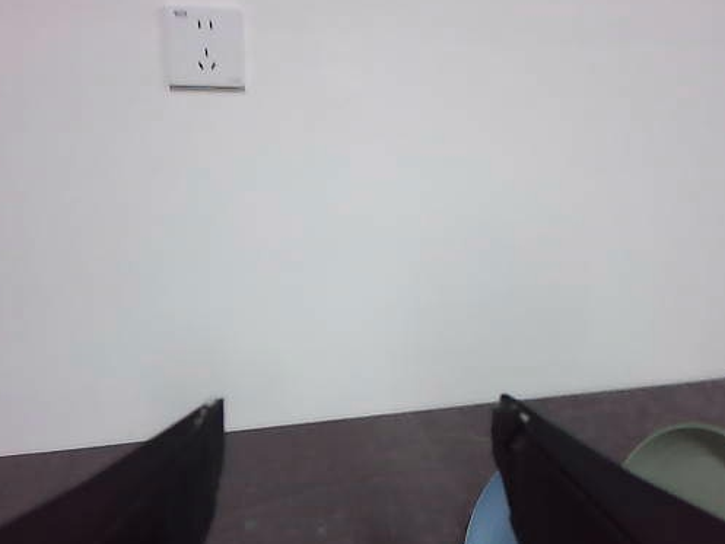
Tell me which of the point at column 362, row 245 and the point at column 174, row 18 sits nearer to the lens.
point at column 174, row 18

Compared with the point at column 563, row 339, is the point at column 256, row 127 farther from the camera? True or false?
false

Is the point at column 286, row 305 nearer to the point the photo was taken from than the point at column 658, row 543? True or false?
false

At what distance from the camera does the point at column 592, row 518 appear in inches? Digits only.
3.4

What is the direct line distance between the point at column 658, row 543 and the point at column 256, row 127 in inches? Digits only.
30.5

